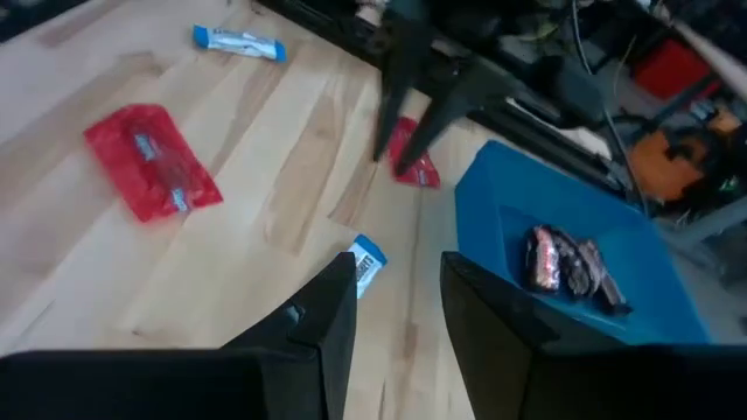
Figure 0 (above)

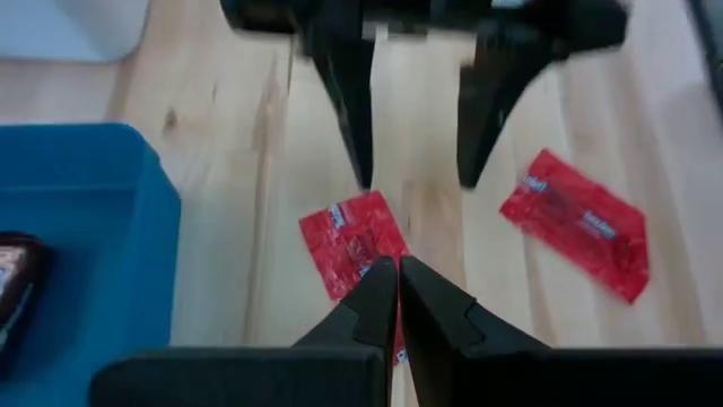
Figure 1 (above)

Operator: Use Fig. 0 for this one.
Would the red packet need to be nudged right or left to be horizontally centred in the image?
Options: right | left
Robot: right
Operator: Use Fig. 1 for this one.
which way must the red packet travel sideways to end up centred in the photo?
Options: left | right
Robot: left
